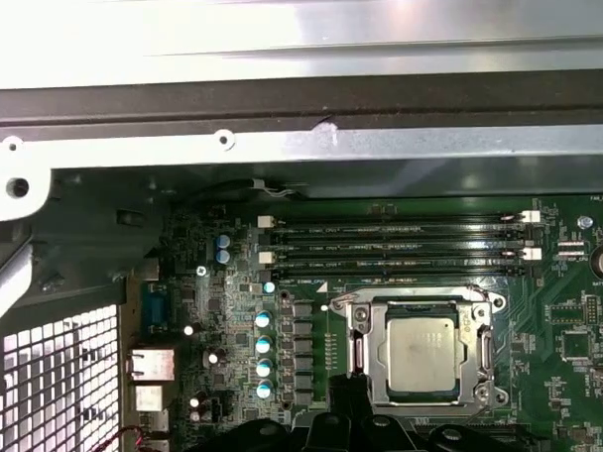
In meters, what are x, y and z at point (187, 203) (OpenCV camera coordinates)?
(-0.066, -0.013, 0.228)

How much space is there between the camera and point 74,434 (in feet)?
0.534

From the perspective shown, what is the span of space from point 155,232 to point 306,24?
175mm

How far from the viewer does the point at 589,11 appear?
10.11 inches

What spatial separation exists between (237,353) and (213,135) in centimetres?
17.5

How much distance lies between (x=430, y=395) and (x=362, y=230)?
0.339ft

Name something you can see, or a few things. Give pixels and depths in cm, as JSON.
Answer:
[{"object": "chip", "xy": [421, 354], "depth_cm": 22.2}, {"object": "metal cover", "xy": [482, 352], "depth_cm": 22.2}]

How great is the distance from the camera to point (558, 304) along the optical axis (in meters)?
0.228

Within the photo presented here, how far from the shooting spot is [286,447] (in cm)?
9.5

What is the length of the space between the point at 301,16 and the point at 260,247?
6.30 inches

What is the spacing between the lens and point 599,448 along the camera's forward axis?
22.3cm

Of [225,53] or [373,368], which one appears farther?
[225,53]

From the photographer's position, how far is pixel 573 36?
0.843ft

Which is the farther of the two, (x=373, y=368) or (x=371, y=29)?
(x=371, y=29)

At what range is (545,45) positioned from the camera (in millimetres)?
258

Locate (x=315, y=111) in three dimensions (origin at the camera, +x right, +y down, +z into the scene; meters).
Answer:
(0.003, -0.025, 0.088)

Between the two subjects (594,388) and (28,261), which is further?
(594,388)

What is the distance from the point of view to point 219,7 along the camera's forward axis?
267 mm
